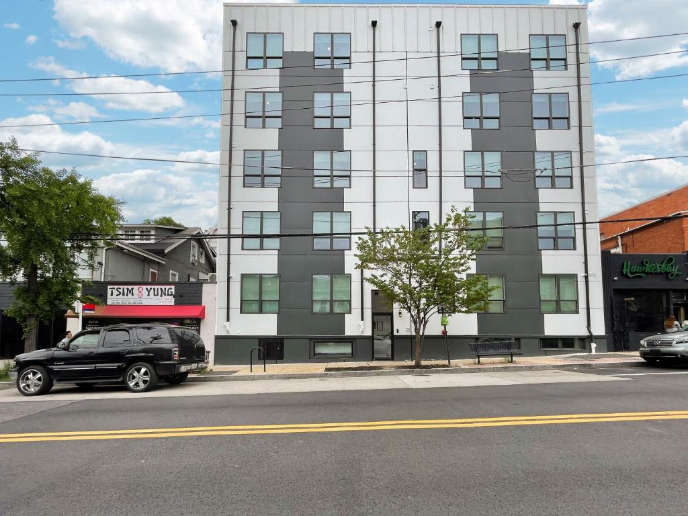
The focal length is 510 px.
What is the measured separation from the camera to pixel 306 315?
72.3ft

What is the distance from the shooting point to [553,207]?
22.7m

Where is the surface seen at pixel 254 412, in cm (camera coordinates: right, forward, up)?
(-166, 942, -287)

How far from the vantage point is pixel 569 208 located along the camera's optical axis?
22719 mm

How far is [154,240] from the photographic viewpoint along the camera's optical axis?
32.6 meters

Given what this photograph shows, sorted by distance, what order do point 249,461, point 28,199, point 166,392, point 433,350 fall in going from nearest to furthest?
point 249,461
point 166,392
point 28,199
point 433,350

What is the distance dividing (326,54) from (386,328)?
12.8 m

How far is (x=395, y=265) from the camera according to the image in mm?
18031

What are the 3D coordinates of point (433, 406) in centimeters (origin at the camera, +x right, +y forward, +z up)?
(167, 949, -278)

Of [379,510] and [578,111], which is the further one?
[578,111]

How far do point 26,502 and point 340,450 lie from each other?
11.1 feet

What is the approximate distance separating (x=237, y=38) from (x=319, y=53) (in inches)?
151

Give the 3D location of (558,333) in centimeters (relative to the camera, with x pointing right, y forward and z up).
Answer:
(936, 2206, -329)

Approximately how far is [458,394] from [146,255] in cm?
2092

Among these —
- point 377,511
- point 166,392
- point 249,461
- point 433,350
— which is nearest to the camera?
point 377,511

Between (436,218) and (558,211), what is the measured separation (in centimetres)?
556

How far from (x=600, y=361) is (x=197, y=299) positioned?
1609cm

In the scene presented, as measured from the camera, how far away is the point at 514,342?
21.9 m

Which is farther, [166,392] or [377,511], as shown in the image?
[166,392]

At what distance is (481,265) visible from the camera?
22.3 m

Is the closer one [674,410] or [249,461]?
[249,461]

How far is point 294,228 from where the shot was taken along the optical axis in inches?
882

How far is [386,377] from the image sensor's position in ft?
51.0
